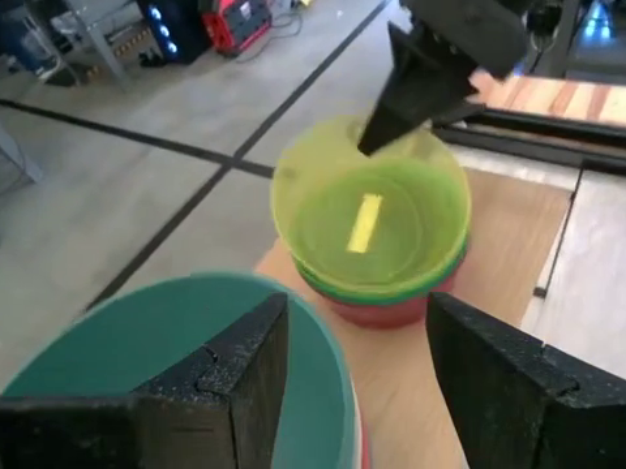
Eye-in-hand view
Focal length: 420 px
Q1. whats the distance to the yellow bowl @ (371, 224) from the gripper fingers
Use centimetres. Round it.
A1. 16 cm

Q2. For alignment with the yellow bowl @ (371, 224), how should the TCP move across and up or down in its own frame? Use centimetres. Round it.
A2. right by 2 cm, then down by 3 cm

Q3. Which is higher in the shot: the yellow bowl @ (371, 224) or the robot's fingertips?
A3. the yellow bowl @ (371, 224)

